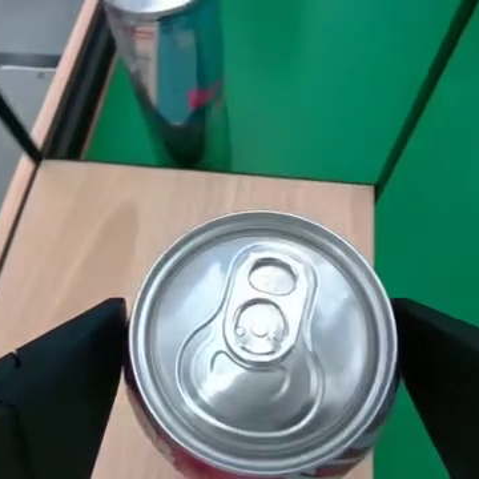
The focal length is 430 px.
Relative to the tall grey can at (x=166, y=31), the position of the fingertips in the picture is lower.
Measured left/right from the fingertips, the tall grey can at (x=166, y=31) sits 1.3 in left.
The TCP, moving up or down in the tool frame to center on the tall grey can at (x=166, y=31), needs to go 3.1 in up.
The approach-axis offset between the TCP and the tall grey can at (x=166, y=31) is 4.6 in.
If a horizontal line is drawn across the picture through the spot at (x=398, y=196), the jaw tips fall below it.
